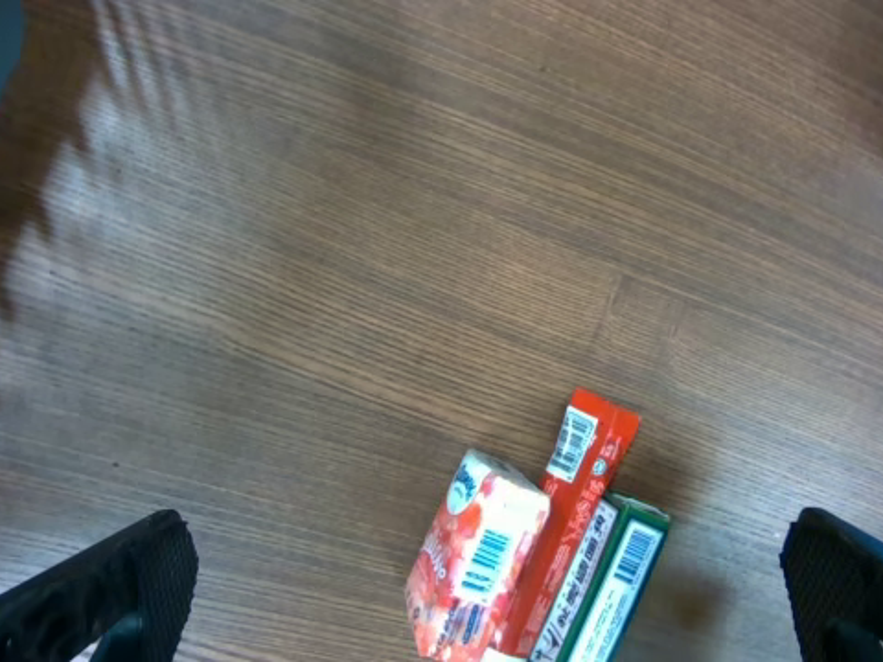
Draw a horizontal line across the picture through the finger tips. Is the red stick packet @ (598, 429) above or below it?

Above.

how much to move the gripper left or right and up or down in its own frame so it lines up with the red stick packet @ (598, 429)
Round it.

Right by 5 cm; down by 9 cm.

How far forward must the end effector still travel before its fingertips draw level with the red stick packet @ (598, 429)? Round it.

16 cm.

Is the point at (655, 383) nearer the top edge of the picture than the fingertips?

Yes.

